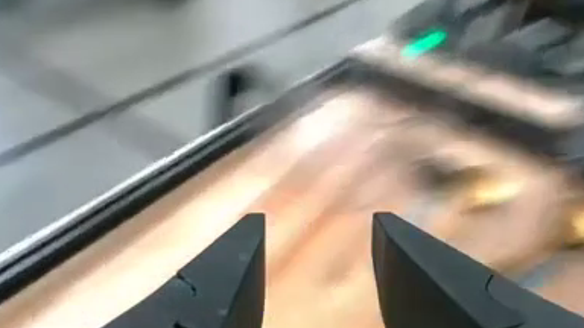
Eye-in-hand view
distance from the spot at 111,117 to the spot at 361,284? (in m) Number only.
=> 1.960
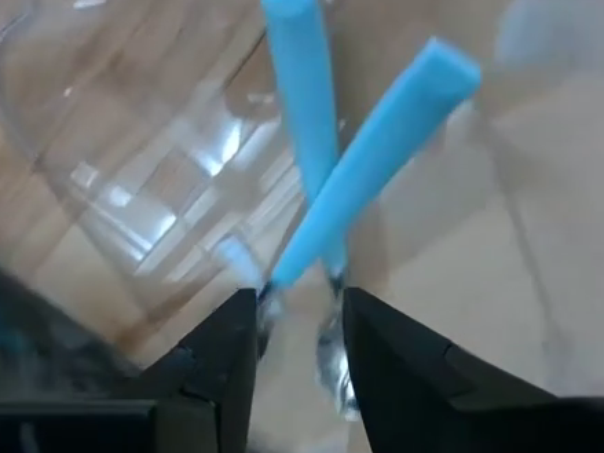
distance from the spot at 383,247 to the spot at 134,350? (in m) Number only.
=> 0.132
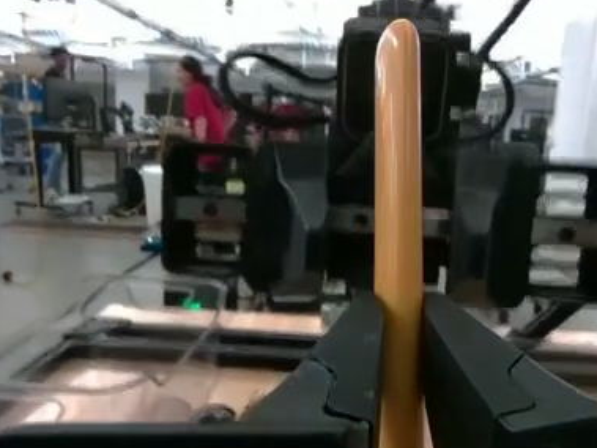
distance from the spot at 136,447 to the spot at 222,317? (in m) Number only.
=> 0.725
